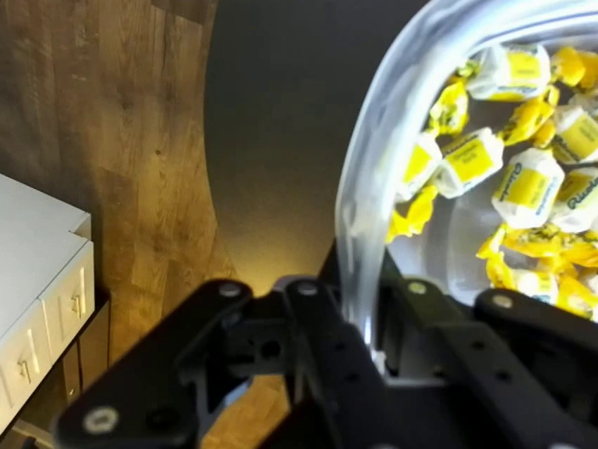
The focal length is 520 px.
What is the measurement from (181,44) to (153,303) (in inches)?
47.58

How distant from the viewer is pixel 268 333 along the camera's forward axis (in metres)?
0.122

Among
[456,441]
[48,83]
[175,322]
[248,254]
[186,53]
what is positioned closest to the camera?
[456,441]

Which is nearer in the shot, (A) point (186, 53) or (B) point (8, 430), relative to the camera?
(A) point (186, 53)

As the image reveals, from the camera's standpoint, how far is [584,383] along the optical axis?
4.38 inches

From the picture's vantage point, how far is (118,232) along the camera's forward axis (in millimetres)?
1926

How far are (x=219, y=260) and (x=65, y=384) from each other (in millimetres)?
976

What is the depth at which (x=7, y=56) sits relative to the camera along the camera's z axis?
4.971 ft

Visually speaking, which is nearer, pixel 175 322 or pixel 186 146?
pixel 175 322

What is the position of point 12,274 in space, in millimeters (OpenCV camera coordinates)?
(-966, 169, 1676)

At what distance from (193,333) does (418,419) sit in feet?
0.158

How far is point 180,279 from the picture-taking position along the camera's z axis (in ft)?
6.595

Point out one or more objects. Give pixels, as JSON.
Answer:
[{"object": "clear plastic tub", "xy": [367, 158]}, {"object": "candy", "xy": [529, 187]}]

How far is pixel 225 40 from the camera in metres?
0.459

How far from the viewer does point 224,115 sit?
1.685 ft

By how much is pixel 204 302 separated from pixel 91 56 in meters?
1.512

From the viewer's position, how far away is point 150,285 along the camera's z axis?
6.866 feet

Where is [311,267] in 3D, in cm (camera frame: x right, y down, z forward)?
(1.4, 5.1, 62.0)
